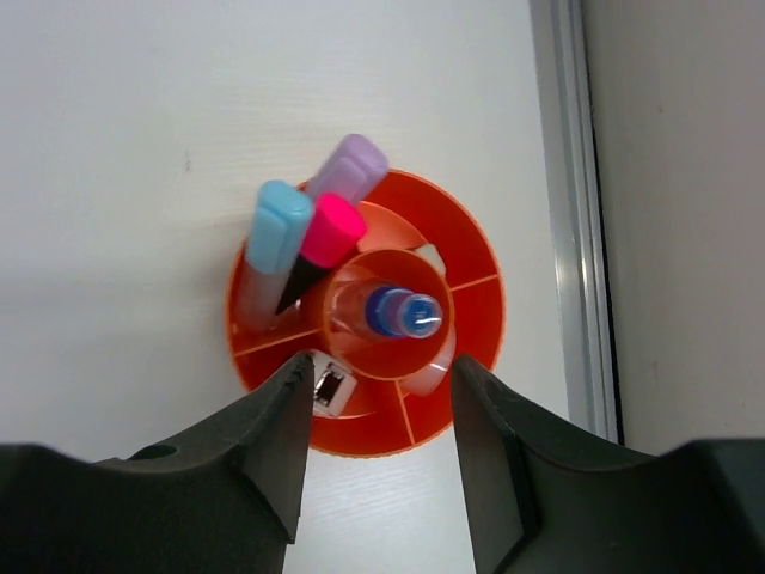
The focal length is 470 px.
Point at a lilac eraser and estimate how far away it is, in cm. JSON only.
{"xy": [354, 168], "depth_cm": 20.1}
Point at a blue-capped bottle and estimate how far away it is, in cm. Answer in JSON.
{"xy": [375, 310], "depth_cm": 20.3}
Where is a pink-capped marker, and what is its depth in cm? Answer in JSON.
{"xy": [336, 230], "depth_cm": 20.5}
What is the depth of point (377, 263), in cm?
22.4
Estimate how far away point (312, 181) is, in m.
0.22
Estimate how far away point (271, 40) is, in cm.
31.7
